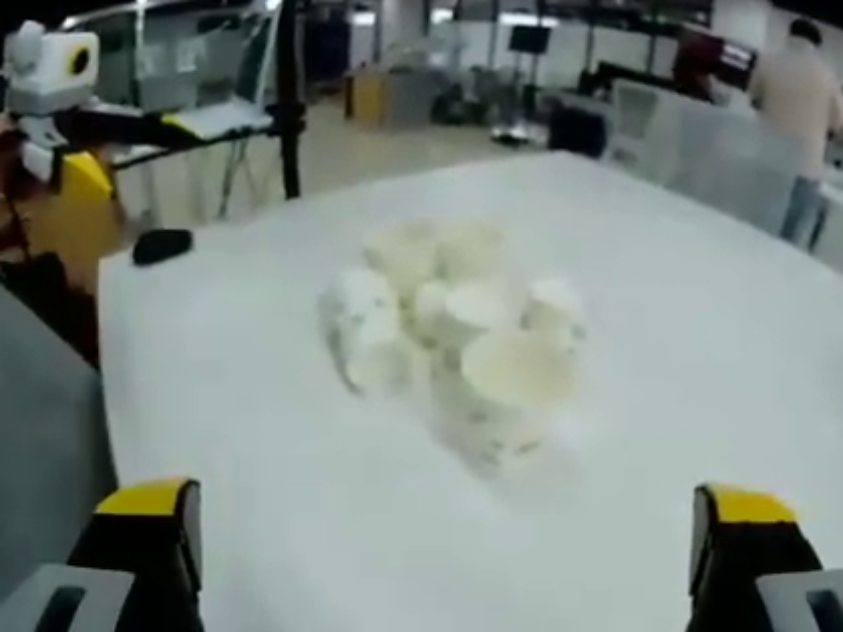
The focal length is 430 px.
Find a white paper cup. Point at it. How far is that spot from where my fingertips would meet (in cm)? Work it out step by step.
Where the fingertips would meet: pixel (476, 475), depth ≈ 12.8 cm
White paper cup: pixel (552, 312), depth ≈ 32.5 cm
Ahead = object depth - fingertip depth = 32.5 - 12.8 = 19.7 cm
Right of the fingertips ≈ 7.5 cm
Down from the fingertips ≈ -4.6 cm
Straight-line distance = √(ahead² + right² + down²) = √(19.7² + 7.5² + (-4.6)²) = 21.6 cm
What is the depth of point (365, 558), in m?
0.224
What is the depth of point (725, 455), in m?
0.292
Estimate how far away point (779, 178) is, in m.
0.760
